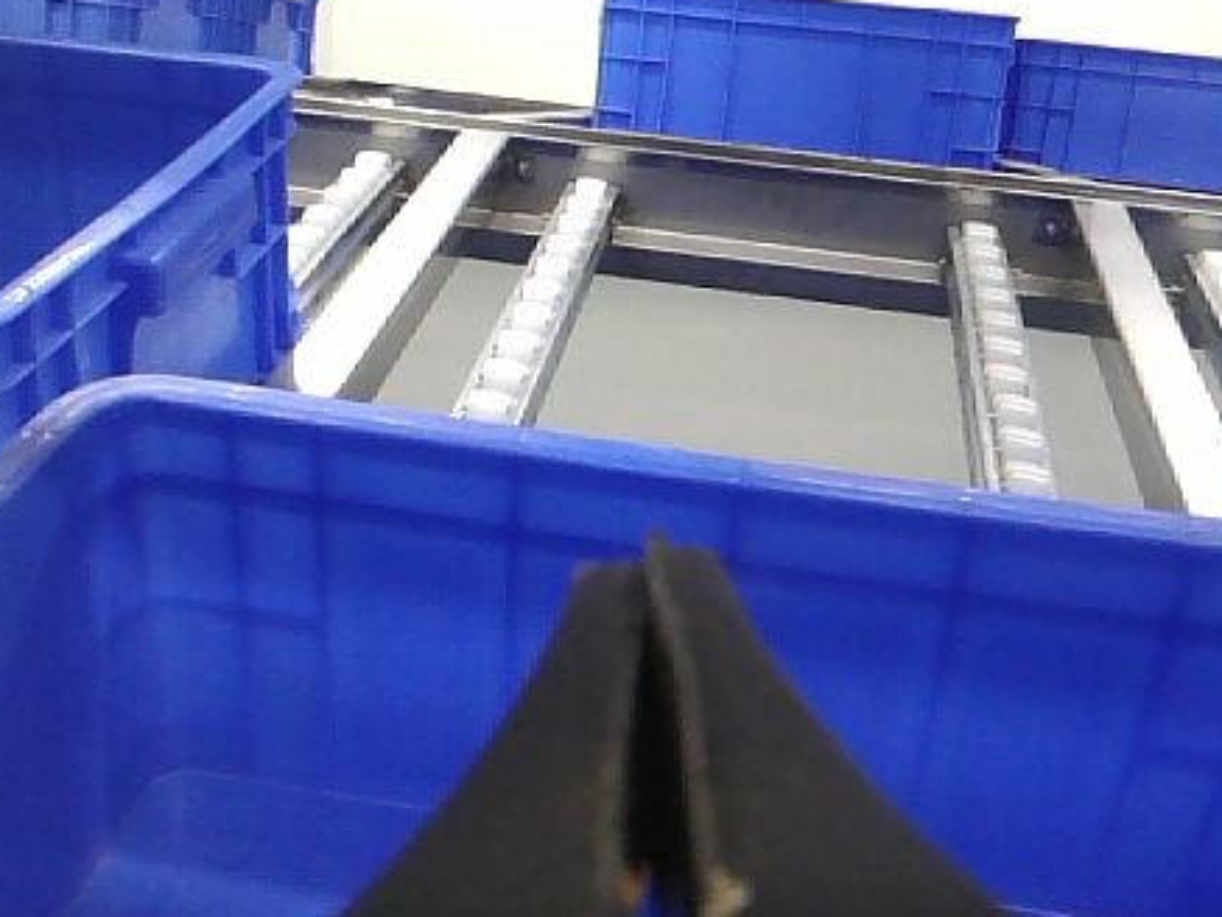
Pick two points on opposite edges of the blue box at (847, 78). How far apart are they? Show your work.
Physical span ≈ 36.9 cm
Edge pixels: (603, 55), (1001, 93)
Span in the image = sqrt((1001 - 603)^2 + (93 - 55)^2) = 400 px
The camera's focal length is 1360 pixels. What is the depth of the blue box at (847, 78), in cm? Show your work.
Depth = focal length * physical span / span in the image = 1360 * 36.9 / 400 = 125.5 cm
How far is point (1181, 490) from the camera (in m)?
0.637
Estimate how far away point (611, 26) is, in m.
1.282
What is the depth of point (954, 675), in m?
0.423
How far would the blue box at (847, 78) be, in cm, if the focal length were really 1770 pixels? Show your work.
Depth = focal length * physical span / span in the image = 1770 * 36.9 / 400 = 163.3 cm
